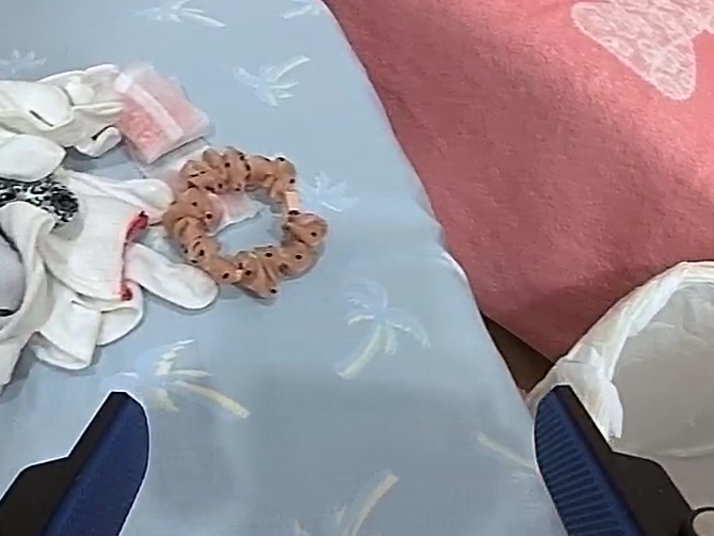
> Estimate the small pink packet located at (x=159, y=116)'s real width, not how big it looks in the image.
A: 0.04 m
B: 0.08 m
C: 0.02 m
A
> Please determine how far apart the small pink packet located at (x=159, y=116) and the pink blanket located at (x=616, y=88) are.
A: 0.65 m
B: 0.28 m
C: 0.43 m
B
